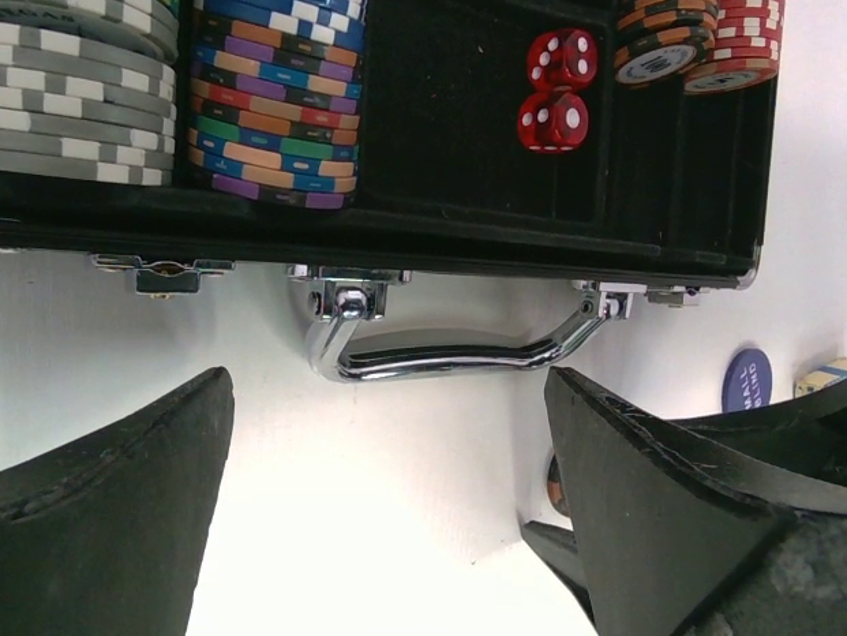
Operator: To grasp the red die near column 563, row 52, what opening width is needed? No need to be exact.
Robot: 23 mm
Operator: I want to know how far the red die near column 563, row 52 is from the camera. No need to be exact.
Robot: 195 mm
